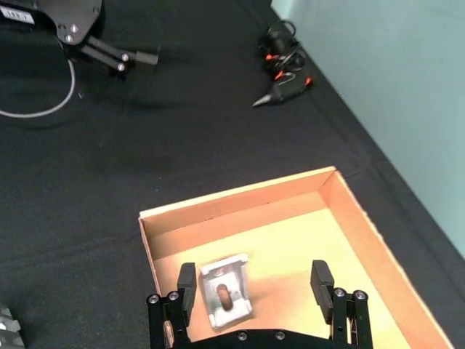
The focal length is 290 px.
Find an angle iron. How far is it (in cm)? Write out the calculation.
Location: (225, 295)
Edge pixels: (203, 298), (246, 287)
Size in pixels = sqrt((246 - 203)^2 + (298 - 287)^2) = 44 px
Physical size: about 3.5 cm
Distance = focal length * physical size / size in pixels = 290 * 3.5 / 44 = 23.1 cm
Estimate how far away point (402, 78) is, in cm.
62.9
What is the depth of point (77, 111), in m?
0.31
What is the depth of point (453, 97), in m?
0.54
